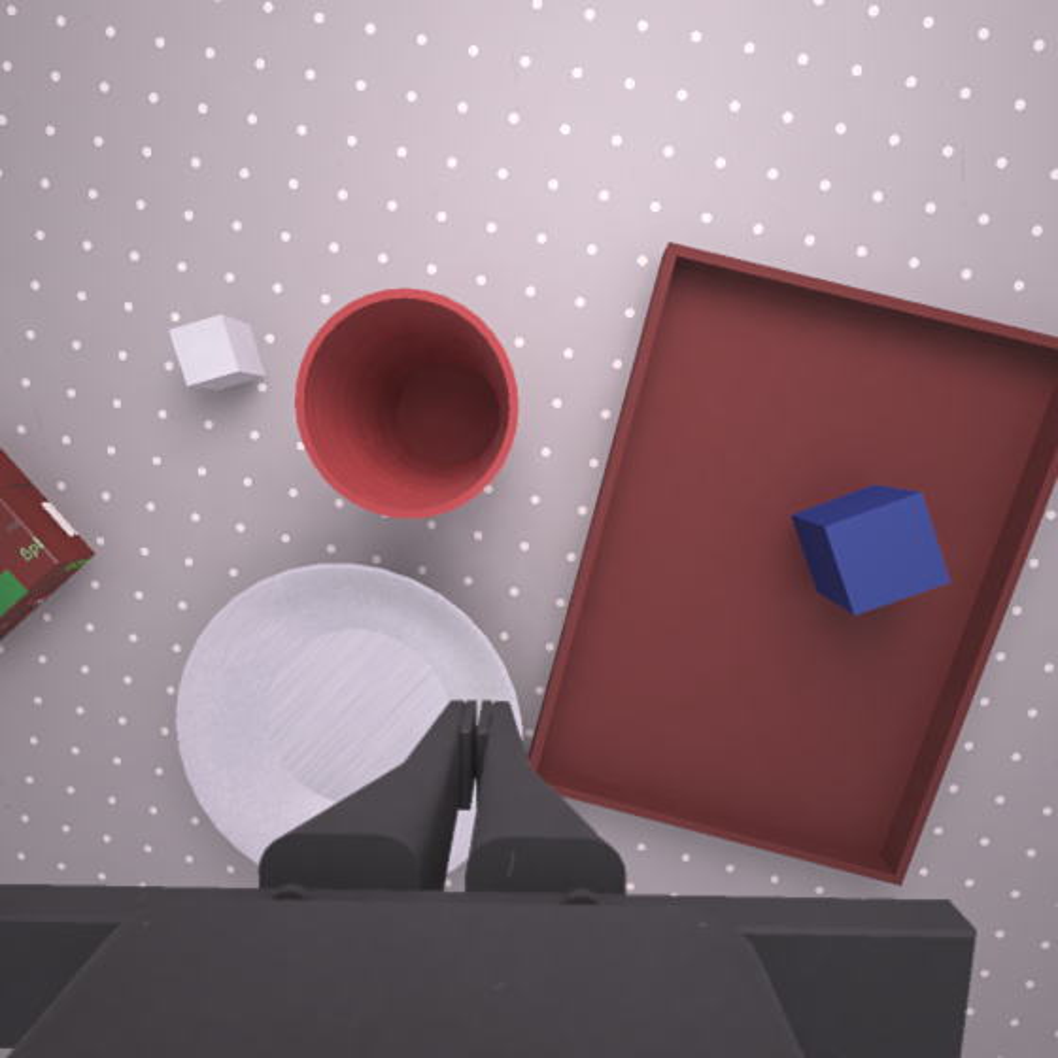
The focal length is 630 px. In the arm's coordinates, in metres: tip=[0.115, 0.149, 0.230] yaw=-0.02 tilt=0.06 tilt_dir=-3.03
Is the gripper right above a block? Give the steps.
Block: pixel (218, 352)
Where the gripper would land: (525, 577)
Offset right in the picture ≈ -0.130 m
Offset up in the picture ≈ 0.099 m
Picture right, in the arm's axes = (cos(yaw), sin(yaw)) = (cos(-0.02), sin(-0.02)) = (1.000, -0.020)
Picture up, in the arm's axes = (-sin(yaw), cos(yaw)) = (0.020, 1.000)
Move = offset right × picture right + offset up × picture up = -0.130 × (1.000, -0.020) + 0.099 × (0.020, 1.000) = (-0.128, 0.102) m
Goal = tip + move = (0.115, 0.149) + (-0.128, 0.102) = (-0.013, 0.251) m
Distance to move = √((-0.128)² + 0.102²) = 0.164 m
Lined up (within 0.02 m)? 0.164 ≥ 0.02, so no
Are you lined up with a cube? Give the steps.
Cube: pixel (871, 548)
Where the gripper would land: (525, 577)
Offset right in the picture ≈ 0.138 m
Offset up in the picture ≈ 0.025 m
Picture right, in the arm's axes = (cos(yaw), sin(yaw)) = (cos(-0.02), sin(-0.02)) = (1.000, -0.020)
Picture up, in the arm's axes = (-sin(yaw), cos(yaw)) = (0.020, 1.000)
Move = offset right × picture right + offset up × picture up = 0.138 × (1.000, -0.020) + 0.025 × (0.020, 1.000) = (0.139, 0.022) m
Goal = tip + move = (0.115, 0.149) + (0.139, 0.022) = (0.254, 0.171) m
Distance to move = √(0.139² + 0.022²) = 0.141 m
Lined up (within 0.02 m)? 0.141 ≥ 0.02, so no
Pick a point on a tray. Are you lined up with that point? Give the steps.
Tray: pixel (726, 584)
Where the gripper would land: (525, 577)
Offset right in the picture ≈ 0.092 m
Offset up in the picture ≈ 0.001 m
Picture right, in the arm's axes = (cos(yaw), sin(yaw)) = (cos(-0.02), sin(-0.02)) = (1.000, -0.020)
Picture up, in the arm's axes = (-sin(yaw), cos(yaw)) = (0.020, 1.000)
Move = offset right × picture right + offset up × picture up = 0.092 × (1.000, -0.020) + 0.001 × (0.020, 1.000) = (0.092, -0.001) m
Goal = tip + move = (0.115, 0.149) + (0.092, -0.001) = (0.207, 0.148) m
Distance to move = √(0.092² + (-0.001)²) = 0.092 m
Lined up (within 0.02 m)? 0.092 ≥ 0.02, so no
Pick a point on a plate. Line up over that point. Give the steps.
Plate: pixel (324, 696)
Where the gripper would land: (525, 577)
Offset right in the picture ≈ -0.098 m
Offset up in the picture ≈ -0.061 m
Picture right, in the arm's axes = (cos(yaw), sin(yaw)) = (cos(-0.02), sin(-0.02)) = (1.000, -0.020)
Picture up, in the arm's axes = (-sin(yaw), cos(yaw)) = (0.020, 1.000)
Move = offset right × picture right + offset up × picture up = -0.098 × (1.000, -0.020) + (-0.061) × (0.020, 1.000) = (-0.099, -0.059) m
Goal = tip + move = (0.115, 0.149) + (-0.099, -0.059) = (0.016, 0.090) m
Distance to move = √((-0.099)² + (-0.059)²) = 0.115 m
Already lined up (within 0.02 m)? 0.115 ≥ 0.02, so no
